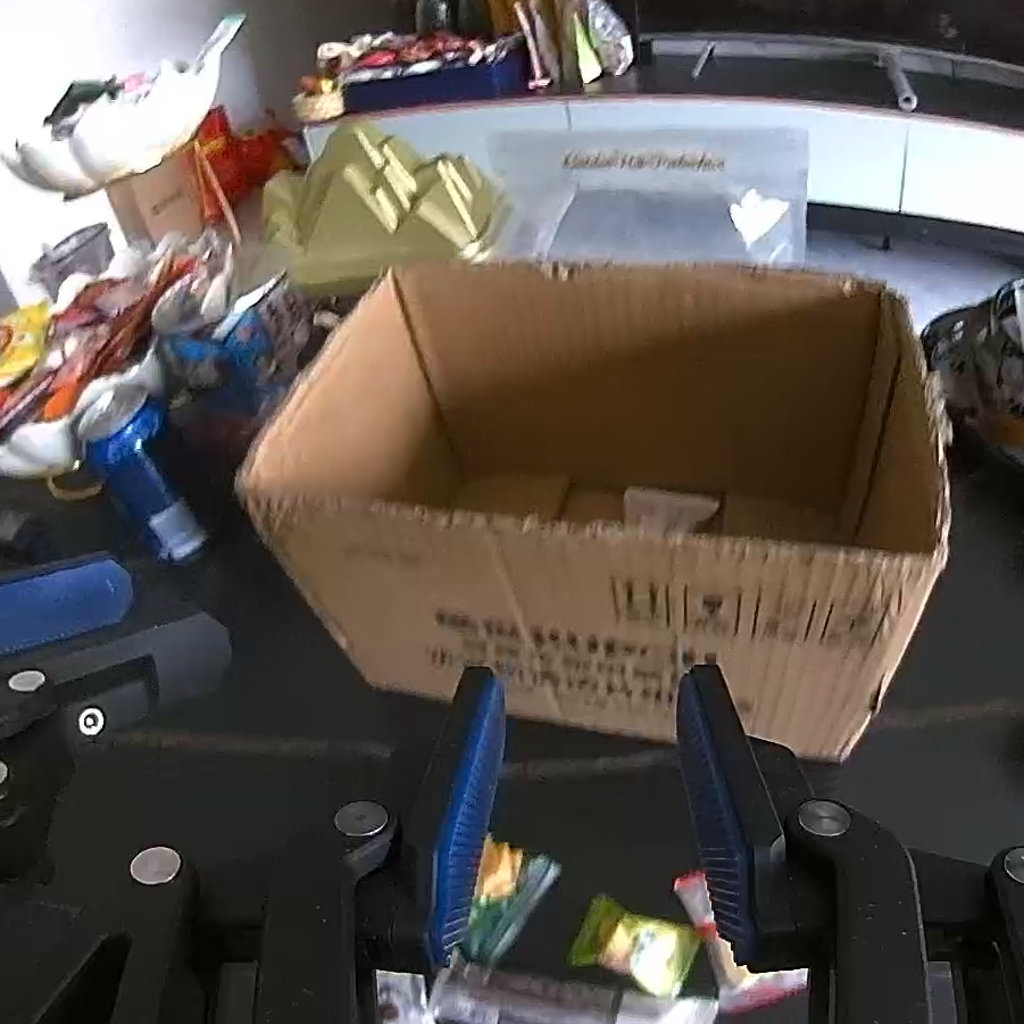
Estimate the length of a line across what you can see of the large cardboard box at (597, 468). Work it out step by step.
True span ≈ 20.1 cm
Opposite edges: (568, 723), (621, 266)
Apparent span = √((621 − 568)² + (723 − 266)²) = 460 px
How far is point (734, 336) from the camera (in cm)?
30.2
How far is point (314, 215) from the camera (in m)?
0.441
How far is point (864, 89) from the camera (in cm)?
112.0
